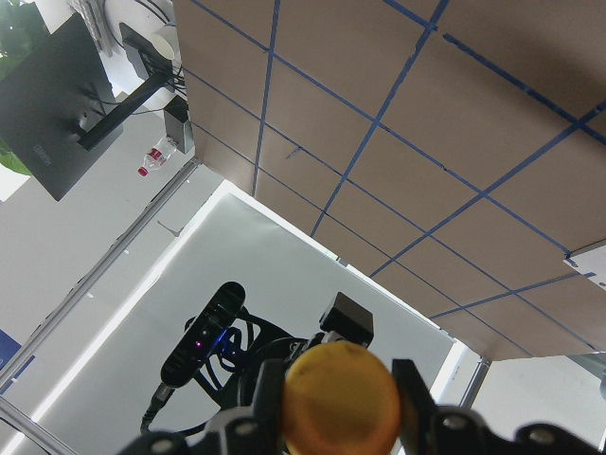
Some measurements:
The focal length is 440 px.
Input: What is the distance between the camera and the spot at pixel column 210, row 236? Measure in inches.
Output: 102.8 in
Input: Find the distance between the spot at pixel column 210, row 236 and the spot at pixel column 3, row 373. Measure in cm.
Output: 147.9 cm
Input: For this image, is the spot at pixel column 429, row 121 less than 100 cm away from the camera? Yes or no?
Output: Yes
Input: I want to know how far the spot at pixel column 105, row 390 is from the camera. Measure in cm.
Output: 228.7 cm
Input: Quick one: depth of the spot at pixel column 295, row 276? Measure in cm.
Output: 259.2 cm
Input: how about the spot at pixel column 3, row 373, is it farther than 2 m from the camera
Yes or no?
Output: No
